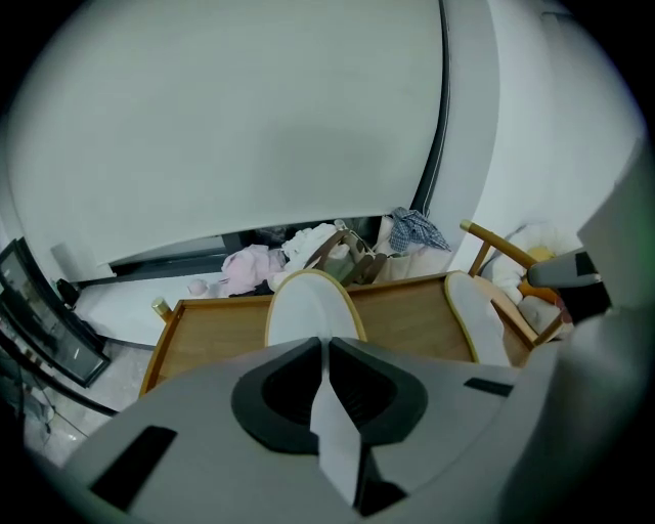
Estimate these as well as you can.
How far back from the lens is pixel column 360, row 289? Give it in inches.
~10.7 inches.
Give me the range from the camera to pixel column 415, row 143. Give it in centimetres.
~49.5 centimetres.
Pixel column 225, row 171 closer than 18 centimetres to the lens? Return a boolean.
False
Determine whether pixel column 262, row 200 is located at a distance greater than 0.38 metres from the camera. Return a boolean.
True
